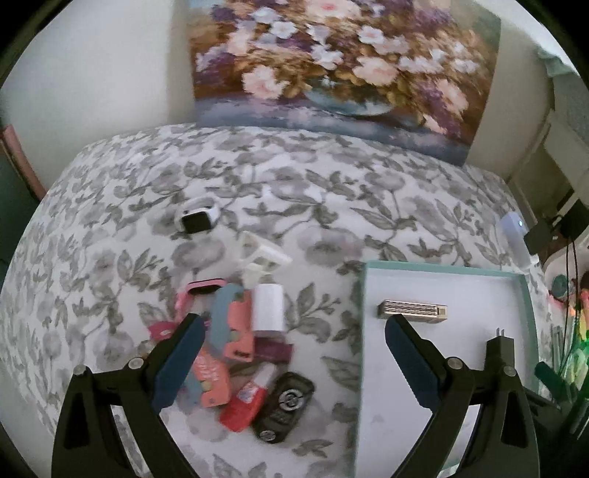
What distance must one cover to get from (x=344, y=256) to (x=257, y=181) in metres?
0.163

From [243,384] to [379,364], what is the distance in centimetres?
13.2

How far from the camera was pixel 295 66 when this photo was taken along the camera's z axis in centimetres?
29.6

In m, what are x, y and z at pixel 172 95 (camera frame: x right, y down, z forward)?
(-0.297, -0.384, 0.394)

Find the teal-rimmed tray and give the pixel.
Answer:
[367, 329]

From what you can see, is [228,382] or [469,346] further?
[469,346]

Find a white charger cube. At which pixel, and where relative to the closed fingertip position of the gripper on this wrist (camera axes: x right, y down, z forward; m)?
(268, 308), offset (-0.020, 0.011, 0.051)

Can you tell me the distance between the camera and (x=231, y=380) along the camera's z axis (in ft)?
0.603

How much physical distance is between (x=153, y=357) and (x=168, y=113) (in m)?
0.598

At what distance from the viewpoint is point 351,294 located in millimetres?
231

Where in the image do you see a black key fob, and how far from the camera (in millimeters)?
(283, 406), 152 millimeters

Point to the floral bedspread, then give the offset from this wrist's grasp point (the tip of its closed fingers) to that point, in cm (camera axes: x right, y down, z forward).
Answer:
(294, 191), offset (0.2, -11.8, 17.1)

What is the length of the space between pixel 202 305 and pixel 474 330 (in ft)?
1.062

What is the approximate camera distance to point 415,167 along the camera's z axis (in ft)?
1.147

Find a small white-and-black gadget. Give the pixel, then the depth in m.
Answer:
[198,220], 0.252 m

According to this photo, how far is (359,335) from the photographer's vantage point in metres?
0.209

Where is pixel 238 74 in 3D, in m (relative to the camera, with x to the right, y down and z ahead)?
(-0.103, -0.332, 0.315)

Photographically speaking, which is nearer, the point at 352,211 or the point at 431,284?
the point at 431,284

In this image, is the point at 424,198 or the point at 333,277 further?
the point at 424,198

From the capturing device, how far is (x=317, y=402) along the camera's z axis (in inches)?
6.91

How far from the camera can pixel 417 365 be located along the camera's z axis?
73 mm

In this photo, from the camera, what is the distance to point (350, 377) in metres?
0.188
